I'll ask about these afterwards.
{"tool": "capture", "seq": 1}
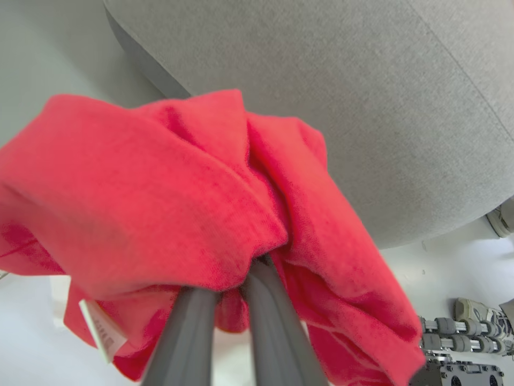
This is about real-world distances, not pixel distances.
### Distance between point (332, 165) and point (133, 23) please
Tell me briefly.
Straight line: 303 millimeters.

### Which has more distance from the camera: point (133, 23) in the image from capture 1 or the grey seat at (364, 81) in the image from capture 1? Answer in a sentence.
I'd go with point (133, 23) in the image from capture 1.

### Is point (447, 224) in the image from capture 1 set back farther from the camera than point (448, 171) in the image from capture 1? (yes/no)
yes

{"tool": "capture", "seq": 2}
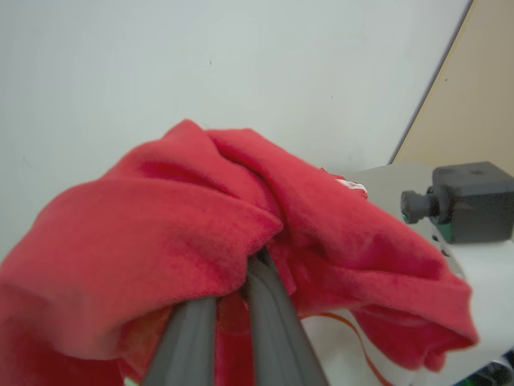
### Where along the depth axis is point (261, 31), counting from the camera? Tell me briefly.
Close to 701 millimeters.

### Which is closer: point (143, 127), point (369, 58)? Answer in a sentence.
Point (143, 127) is nearer the lens.

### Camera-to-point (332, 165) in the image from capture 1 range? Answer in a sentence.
Its depth is about 314 millimeters.

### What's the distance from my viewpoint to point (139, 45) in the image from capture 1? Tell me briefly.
334 millimeters, roughly.

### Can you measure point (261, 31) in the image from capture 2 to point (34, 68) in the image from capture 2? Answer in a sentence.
I get 536 millimeters.

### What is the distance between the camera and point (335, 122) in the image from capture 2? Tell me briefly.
Close to 1144 millimeters.

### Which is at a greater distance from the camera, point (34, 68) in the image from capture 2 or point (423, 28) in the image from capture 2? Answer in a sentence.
Point (423, 28) in the image from capture 2, it's more distant.

